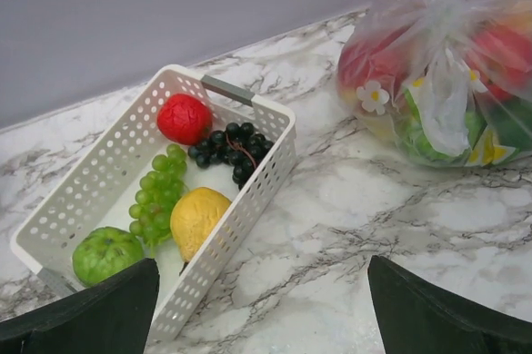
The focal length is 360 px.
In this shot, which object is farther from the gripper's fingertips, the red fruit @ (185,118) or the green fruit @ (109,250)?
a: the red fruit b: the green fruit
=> a
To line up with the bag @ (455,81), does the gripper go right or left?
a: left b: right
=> b
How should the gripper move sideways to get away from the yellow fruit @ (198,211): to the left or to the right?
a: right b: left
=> a
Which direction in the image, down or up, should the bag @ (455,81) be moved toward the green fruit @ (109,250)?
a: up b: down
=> b
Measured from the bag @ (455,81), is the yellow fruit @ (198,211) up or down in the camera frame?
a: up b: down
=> b
